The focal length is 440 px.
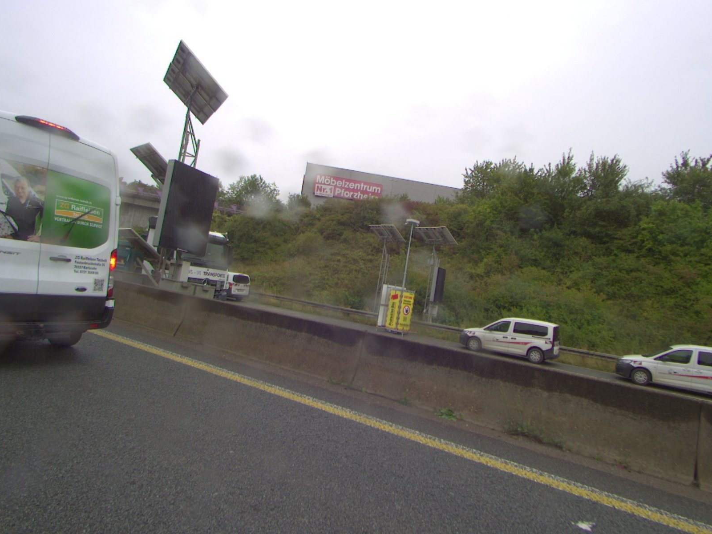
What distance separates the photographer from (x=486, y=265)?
32.6 metres

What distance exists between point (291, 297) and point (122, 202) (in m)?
24.6

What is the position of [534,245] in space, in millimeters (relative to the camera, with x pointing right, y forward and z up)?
(13765, 33630, 1574)

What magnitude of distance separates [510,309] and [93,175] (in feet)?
84.1

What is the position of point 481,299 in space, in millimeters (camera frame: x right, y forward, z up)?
(8189, 28339, -2035)

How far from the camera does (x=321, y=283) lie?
35.9 m

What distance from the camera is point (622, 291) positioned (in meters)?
27.0

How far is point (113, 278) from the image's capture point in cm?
579

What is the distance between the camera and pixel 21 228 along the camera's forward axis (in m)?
4.84

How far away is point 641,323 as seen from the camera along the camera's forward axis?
2338 centimetres

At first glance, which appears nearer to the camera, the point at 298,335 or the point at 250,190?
the point at 298,335

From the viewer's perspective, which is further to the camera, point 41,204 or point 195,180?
point 195,180

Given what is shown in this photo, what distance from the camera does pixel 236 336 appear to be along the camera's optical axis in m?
7.70

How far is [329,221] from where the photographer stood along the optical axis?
149 feet

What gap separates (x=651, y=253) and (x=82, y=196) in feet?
110

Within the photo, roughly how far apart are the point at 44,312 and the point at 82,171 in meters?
1.67

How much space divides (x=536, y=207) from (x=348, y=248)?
17139 mm

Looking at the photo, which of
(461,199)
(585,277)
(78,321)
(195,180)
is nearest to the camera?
(78,321)

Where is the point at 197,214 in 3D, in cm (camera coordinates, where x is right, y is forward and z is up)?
(-402, 1129, 128)

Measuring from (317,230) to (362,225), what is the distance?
16.5 ft

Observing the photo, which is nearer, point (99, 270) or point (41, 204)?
point (41, 204)

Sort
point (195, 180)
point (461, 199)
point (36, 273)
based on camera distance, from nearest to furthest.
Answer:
point (36, 273) → point (195, 180) → point (461, 199)

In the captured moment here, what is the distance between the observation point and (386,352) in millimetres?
6189
